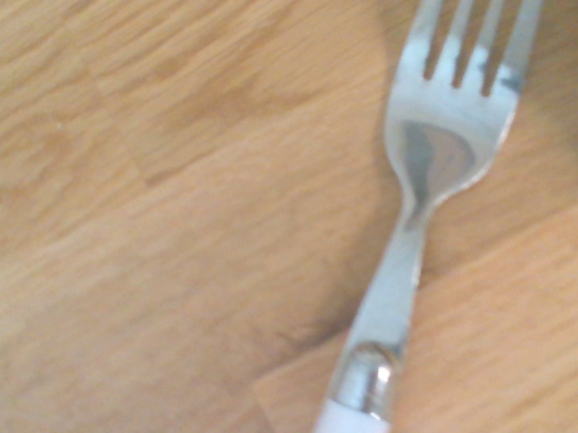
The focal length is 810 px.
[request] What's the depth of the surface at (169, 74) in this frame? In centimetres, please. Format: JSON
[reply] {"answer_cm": 19.7}
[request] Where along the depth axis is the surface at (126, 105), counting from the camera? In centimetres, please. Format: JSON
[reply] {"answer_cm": 19.6}
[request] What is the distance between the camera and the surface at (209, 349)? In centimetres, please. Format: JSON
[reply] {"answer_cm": 18.4}
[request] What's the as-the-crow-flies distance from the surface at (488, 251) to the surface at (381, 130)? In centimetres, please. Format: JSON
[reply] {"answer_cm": 3.7}
